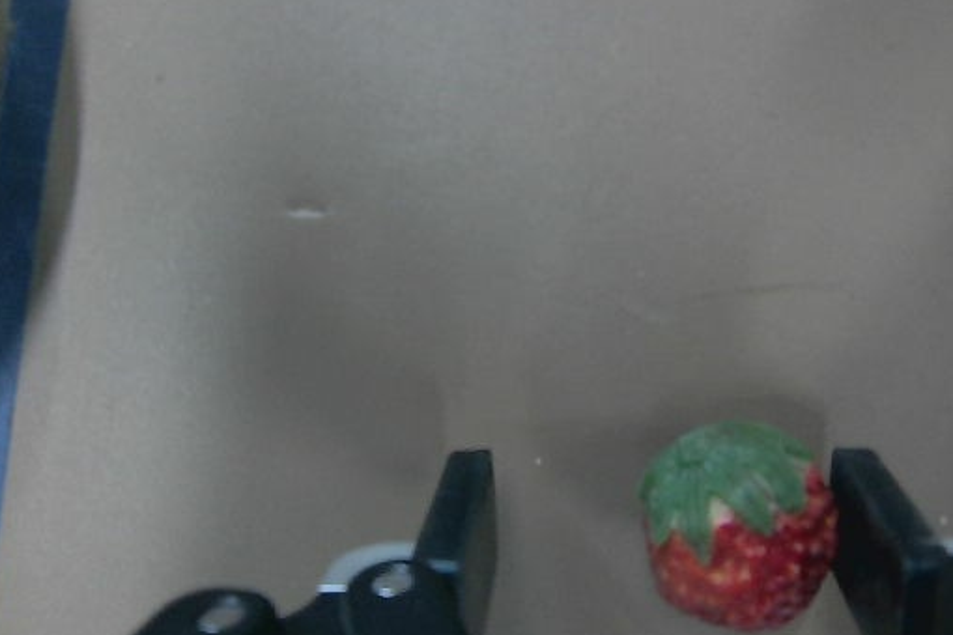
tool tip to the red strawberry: 2.8 cm
